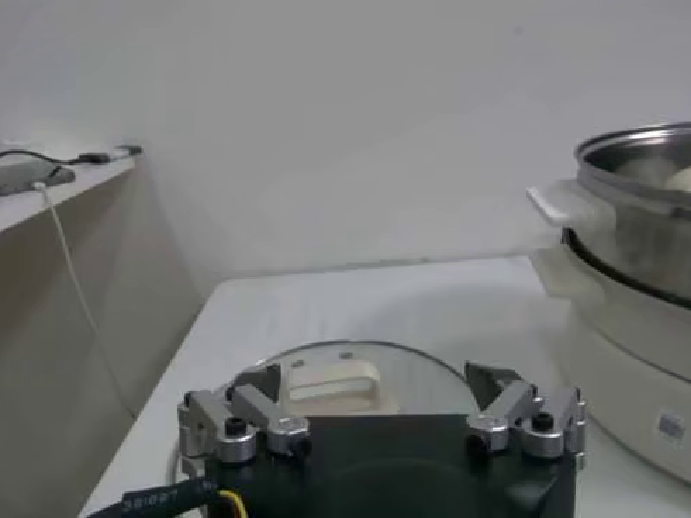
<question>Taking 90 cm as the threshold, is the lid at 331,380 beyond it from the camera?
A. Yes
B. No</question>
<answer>B</answer>
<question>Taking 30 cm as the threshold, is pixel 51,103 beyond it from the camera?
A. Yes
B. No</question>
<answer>A</answer>
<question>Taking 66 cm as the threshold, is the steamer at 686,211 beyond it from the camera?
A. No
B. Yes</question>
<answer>A</answer>
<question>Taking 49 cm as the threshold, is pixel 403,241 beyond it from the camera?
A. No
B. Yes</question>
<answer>B</answer>
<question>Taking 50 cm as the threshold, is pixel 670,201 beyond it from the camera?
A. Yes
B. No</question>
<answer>B</answer>
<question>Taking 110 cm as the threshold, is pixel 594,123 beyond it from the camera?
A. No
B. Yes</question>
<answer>A</answer>
